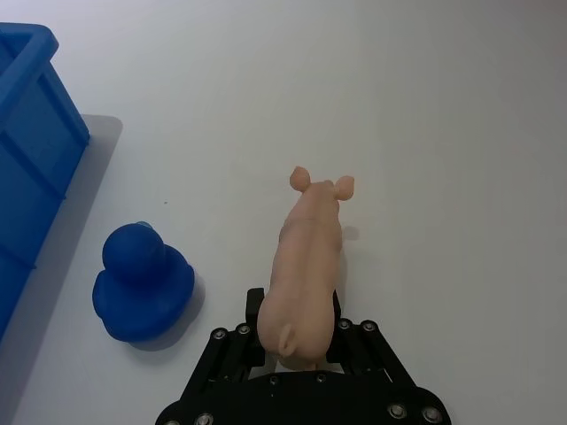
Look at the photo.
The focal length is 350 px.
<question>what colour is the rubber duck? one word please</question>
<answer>blue</answer>
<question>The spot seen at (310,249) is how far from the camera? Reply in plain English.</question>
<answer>The spot seen at (310,249) sits 6.0 in from the camera.</answer>
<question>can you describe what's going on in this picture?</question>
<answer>a black gripper at the bottom of the view has a toy pig between its jaws, with the pig facing away from the camera. a blue toy duck sits to the left on a plain pale surface, and part of a blue plastic bin shows at the left edge.</answer>
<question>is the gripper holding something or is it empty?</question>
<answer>holding something</answer>
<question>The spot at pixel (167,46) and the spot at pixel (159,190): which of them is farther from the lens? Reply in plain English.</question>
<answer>Ranking the spot at pixel (167,46) and the spot at pixel (159,190) by depth, the farther comes out as the spot at pixel (167,46).</answer>
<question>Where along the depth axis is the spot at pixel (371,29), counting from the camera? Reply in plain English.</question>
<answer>Seen from the camera, the spot at pixel (371,29) lies at a depth of 13.3 in.</answer>
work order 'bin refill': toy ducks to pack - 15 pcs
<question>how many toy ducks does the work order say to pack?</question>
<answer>the work order says to pack 15 pcs.</answer>
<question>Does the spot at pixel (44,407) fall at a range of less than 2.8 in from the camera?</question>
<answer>No.</answer>
